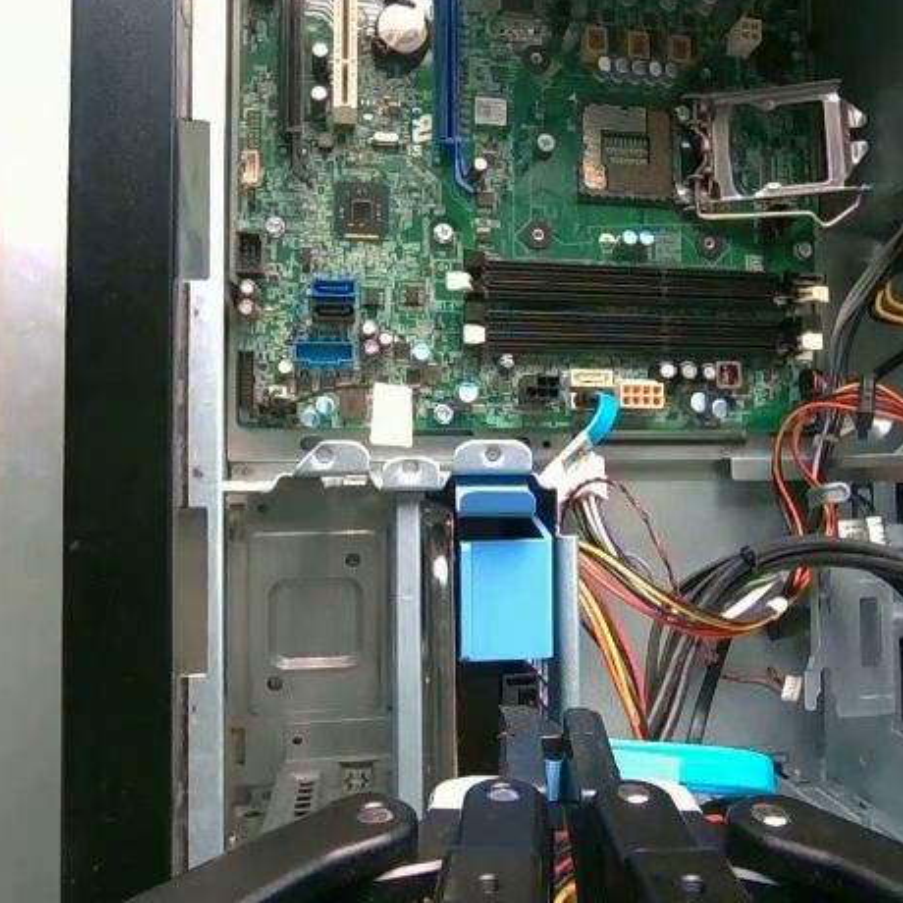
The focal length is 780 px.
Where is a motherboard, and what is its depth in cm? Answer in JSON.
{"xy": [487, 220], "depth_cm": 31.6}
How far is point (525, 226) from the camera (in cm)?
31.9
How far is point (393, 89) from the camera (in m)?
0.313
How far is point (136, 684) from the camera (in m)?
0.140
